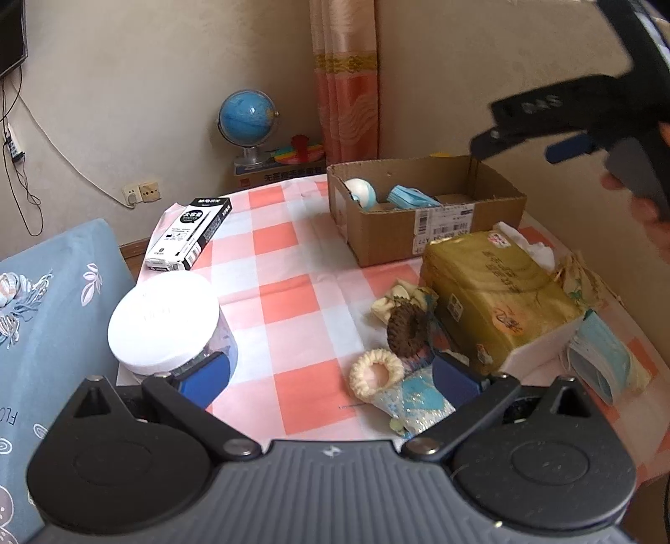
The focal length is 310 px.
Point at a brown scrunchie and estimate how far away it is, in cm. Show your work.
Pixel: (408, 324)
Edge pixels: (407, 303), (407, 357)
Size in pixels = 357 − 303 = 54 px
Real size ≈ 4.5 cm
Depth = focal length × real size / size in pixels = 310 × 4.5 / 54 = 25.8 cm
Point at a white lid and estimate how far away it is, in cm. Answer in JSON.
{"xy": [166, 320], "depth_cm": 20.9}
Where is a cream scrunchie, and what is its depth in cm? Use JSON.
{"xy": [382, 357], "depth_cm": 24.2}
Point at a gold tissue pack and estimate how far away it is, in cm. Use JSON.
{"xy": [496, 303], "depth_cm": 21.1}
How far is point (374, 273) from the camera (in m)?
0.33
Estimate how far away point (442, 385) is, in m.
0.12
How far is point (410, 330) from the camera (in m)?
0.26
